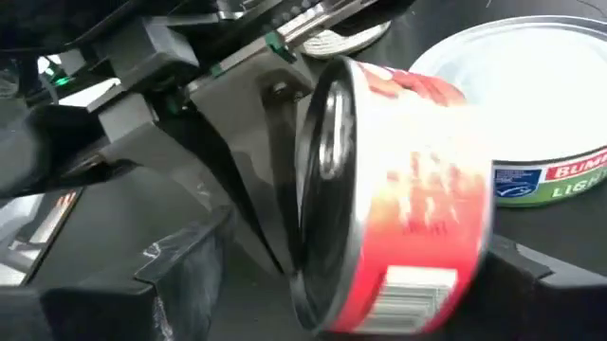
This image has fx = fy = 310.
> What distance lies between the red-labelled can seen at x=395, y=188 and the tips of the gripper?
From the fingertips, the distance to the red-labelled can seen at x=395, y=188 comes to 4.4 centimetres.
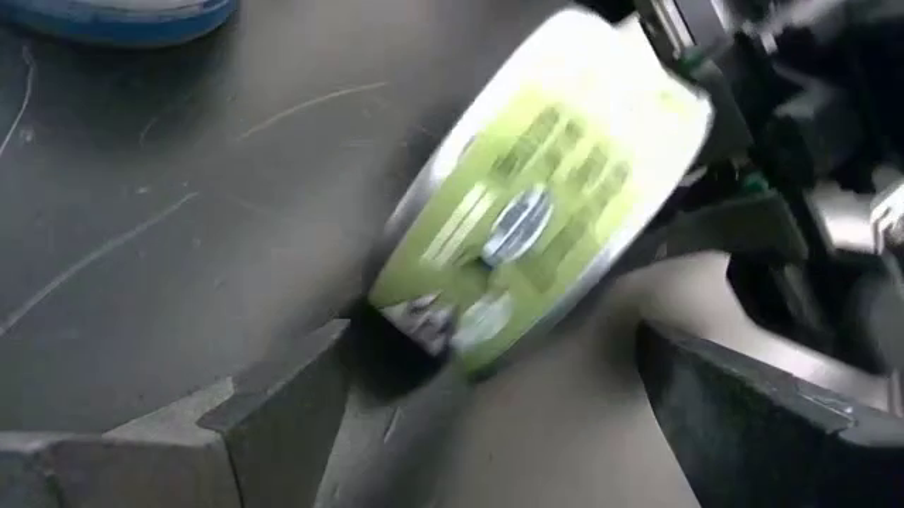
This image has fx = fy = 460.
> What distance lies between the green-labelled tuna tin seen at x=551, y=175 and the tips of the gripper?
From the fingertips, the distance to the green-labelled tuna tin seen at x=551, y=175 comes to 4.0 centimetres.
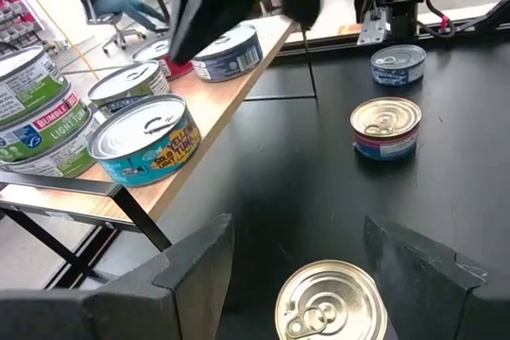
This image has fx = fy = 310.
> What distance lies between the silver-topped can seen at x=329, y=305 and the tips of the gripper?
From the fingertips, the distance to the silver-topped can seen at x=329, y=305 comes to 15.8 centimetres.
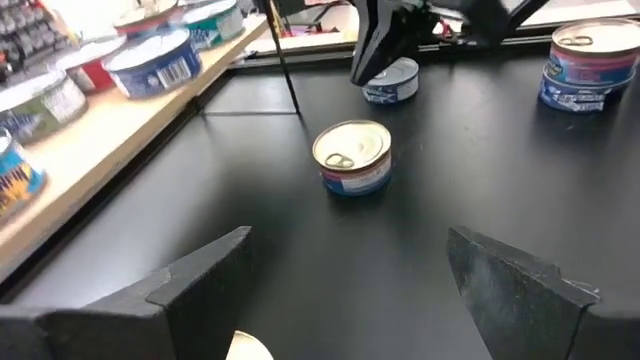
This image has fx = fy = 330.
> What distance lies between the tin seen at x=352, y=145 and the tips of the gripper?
From the fingertips, the distance to the tin seen at x=352, y=145 comes to 25.0 centimetres.
